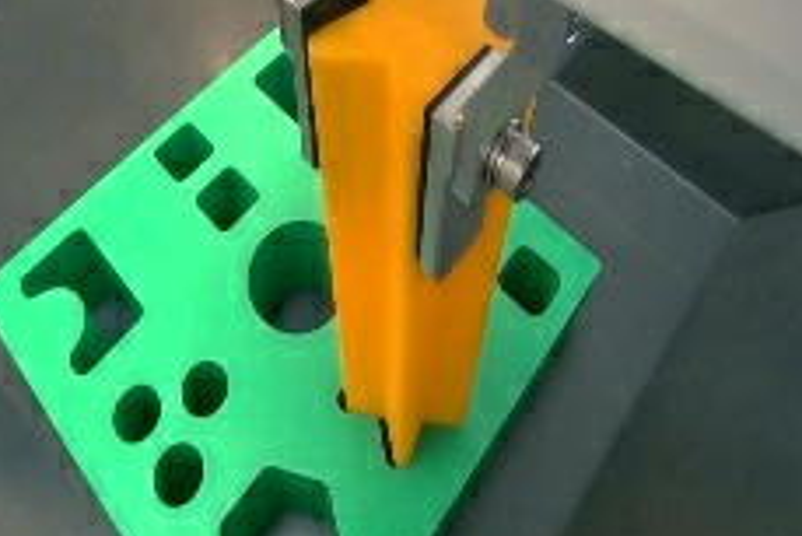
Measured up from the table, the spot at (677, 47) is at 0.240 metres.
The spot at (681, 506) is 0.042 metres above the table.
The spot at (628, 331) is 0.000 metres above the table.
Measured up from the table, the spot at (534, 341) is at 0.051 metres.
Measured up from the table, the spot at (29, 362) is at 0.052 metres.
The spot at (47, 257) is 0.049 metres above the table.
